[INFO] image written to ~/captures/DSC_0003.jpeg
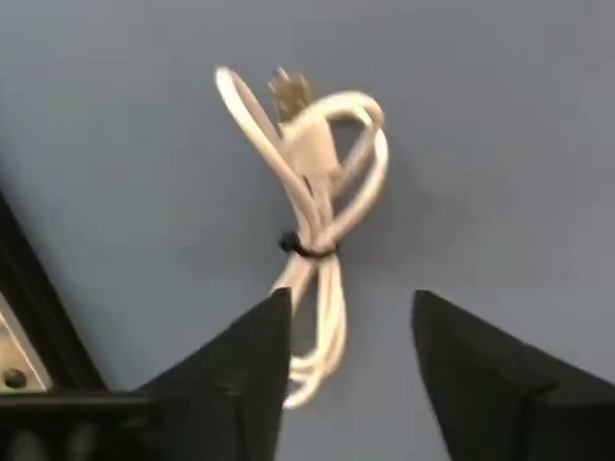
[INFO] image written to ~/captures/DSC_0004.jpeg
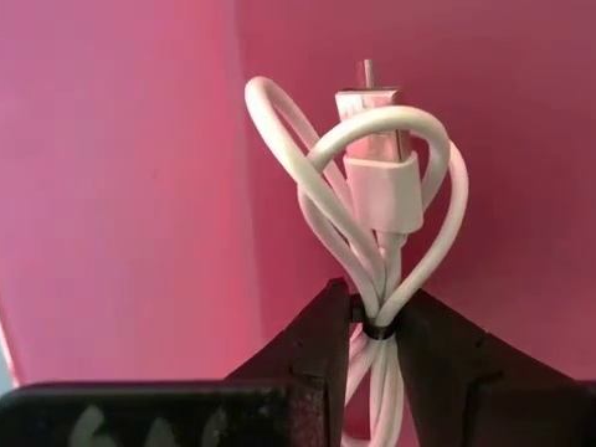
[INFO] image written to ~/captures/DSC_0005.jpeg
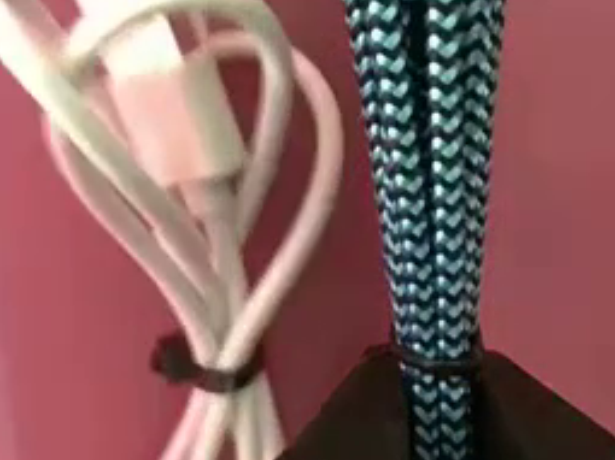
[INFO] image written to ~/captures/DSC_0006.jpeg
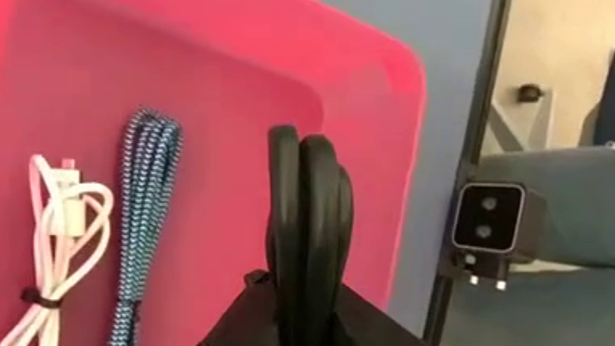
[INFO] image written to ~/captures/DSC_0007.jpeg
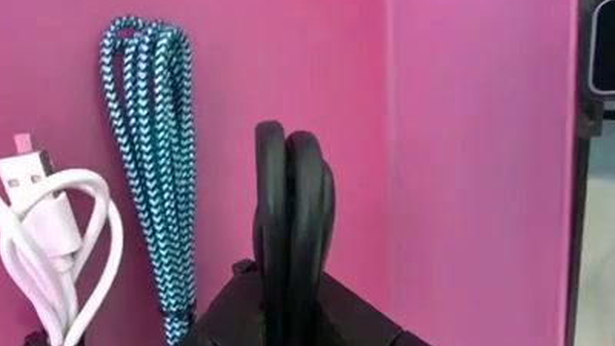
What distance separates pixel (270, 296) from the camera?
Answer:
8.7 cm.
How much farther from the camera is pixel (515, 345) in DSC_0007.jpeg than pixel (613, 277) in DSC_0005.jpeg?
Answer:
4.2 cm.
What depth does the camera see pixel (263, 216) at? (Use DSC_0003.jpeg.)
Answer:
14.8 cm.
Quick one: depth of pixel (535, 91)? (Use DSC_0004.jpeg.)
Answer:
8.7 cm.
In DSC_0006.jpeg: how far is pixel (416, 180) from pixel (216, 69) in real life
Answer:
15.1 cm.
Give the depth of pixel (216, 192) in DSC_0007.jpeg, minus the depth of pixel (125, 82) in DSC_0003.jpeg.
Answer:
2.5 cm.
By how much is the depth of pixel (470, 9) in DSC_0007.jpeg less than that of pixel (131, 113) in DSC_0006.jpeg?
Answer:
6.6 cm.
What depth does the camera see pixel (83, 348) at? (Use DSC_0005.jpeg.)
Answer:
12.6 cm.
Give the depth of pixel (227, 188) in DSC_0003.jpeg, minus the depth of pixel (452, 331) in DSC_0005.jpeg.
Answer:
5.9 cm.
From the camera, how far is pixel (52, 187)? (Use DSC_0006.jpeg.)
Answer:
18.0 cm.
